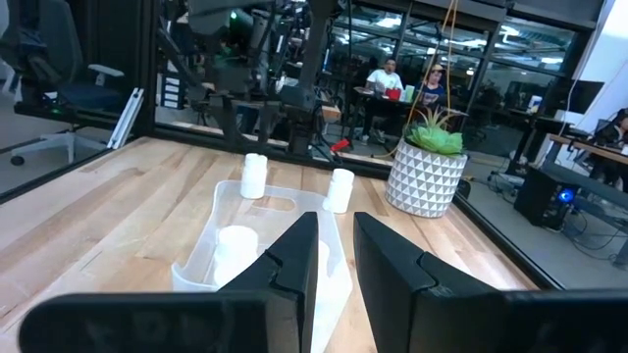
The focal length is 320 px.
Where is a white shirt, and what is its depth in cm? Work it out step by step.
Position in the image: (387, 81)
Endpoints: (368, 82), (399, 77)
Span in the image = sqrt((399 - 368)**2 + (82 - 77)**2) = 31 px
True span ~ 34.0 cm
Distance = focal length * true span / span in the image = 320 * 34.0 / 31 = 351.0 cm
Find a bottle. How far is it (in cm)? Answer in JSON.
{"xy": [340, 185], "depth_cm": 54.7}
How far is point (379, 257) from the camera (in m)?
0.080
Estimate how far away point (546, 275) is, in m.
0.466
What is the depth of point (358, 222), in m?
0.099
